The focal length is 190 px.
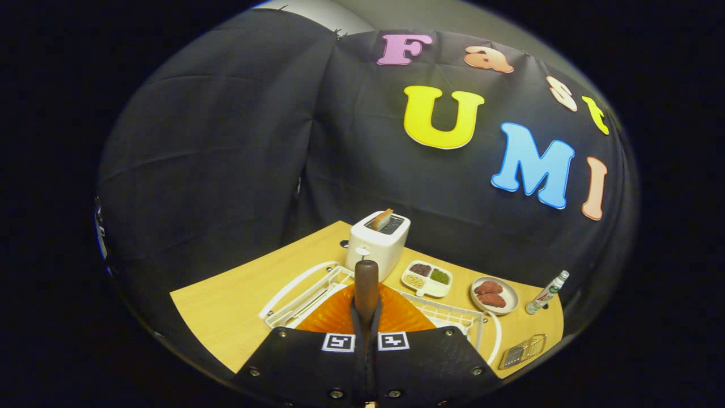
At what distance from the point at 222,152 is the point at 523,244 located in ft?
4.048

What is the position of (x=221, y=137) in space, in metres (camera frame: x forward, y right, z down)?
(0.477, -0.551, -0.319)

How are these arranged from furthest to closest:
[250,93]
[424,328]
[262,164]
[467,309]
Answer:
[262,164], [250,93], [467,309], [424,328]

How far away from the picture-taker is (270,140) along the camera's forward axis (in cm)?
68.0

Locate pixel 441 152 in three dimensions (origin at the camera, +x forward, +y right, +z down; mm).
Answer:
(618, 272, -249)

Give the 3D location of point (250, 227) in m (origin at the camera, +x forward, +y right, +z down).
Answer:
(0.749, -0.552, 0.087)

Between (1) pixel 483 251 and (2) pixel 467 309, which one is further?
(1) pixel 483 251

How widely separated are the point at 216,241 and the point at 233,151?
44.6cm

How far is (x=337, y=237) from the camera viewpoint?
68.3cm

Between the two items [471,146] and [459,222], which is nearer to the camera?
[471,146]

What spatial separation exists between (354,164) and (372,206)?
9.06 inches

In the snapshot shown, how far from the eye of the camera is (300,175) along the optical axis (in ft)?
3.039

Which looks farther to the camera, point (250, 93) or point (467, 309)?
point (250, 93)

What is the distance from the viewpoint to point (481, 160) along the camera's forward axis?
21.82 inches

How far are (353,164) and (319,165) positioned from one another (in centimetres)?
20.1

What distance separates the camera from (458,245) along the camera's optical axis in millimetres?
663

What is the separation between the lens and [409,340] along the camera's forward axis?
2.46 inches

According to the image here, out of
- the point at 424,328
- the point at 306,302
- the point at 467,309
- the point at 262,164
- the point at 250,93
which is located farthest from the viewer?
the point at 262,164

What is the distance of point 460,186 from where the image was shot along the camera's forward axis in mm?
615

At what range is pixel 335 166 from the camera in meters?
0.847

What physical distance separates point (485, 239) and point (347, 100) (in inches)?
36.25

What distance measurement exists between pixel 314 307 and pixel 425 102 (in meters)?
0.847

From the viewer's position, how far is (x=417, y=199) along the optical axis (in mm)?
703
